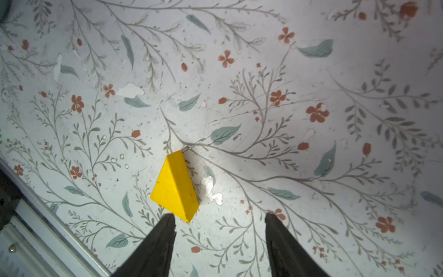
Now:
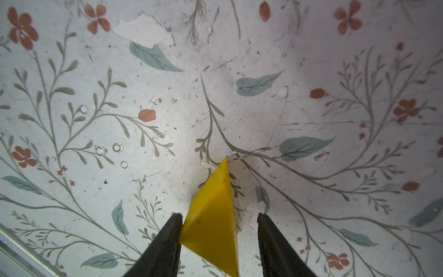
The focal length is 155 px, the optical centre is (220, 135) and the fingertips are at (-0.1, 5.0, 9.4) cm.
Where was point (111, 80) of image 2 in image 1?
[116, 119]
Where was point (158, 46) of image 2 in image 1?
[137, 96]
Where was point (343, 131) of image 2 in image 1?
[244, 119]
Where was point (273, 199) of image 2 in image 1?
[216, 173]
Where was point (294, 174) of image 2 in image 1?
[224, 153]
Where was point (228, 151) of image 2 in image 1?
[182, 145]
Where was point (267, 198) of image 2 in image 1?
[212, 173]
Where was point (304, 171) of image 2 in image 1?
[229, 149]
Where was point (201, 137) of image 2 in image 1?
[165, 140]
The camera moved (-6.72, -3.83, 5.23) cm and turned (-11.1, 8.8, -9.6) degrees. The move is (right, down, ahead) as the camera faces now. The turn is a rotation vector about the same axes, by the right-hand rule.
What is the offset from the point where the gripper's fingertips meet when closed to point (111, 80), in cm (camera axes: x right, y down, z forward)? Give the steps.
Match in image 1: (116, 119)
Lens distortion: small
With the camera's turn undone = (116, 119) rotated by (11.1, -8.8, 9.6) degrees = (78, 60)
Parallax in x = 78 - 111 = -33 px
Pixels from centre = 78 - 220 = -142 px
Depth = (focal length * move right - pixels from centre * move ahead) / parallax = (155 * (-6.72) - (-142) * 5.23) / (-33) = (-1041.6 - (-742.66)) / (-33) = -298.94 / (-33) = 9.1 cm
Right of the camera: about -6.5 cm
Down from the camera: about -3.0 cm
Offset = (right, down, depth) - fingertips = (-6.5, -3.0, 9.1) - (-0.1, 5.0, 9.4) = (-6.4, -8.0, -0.3) cm
Would the fingertips close on that exact spot? no
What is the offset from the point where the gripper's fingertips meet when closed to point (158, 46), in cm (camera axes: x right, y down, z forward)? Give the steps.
Match in image 1: (137, 96)
Lens distortion: small
With the camera's turn undone = (137, 96) rotated by (11.1, -8.8, 9.6) degrees = (106, 37)
Parallax in x = 106 - 158 = -52 px
Pixels from centre = 106 - 220 = -114 px
Depth = (focal length * move right - pixels from centre * move ahead) / parallax = (155 * (-6.72) - (-114) * 5.23) / (-52) = (-1041.6 - (-596.22)) / (-52) = -445.38 / (-52) = 8.6 cm
Right of the camera: about -3.4 cm
Down from the camera: about -4.6 cm
Offset = (right, down, depth) - fingertips = (-3.4, -4.6, 8.6) - (-0.1, 5.0, 9.4) = (-3.3, -9.6, -0.8) cm
Would the fingertips close on that exact spot? no
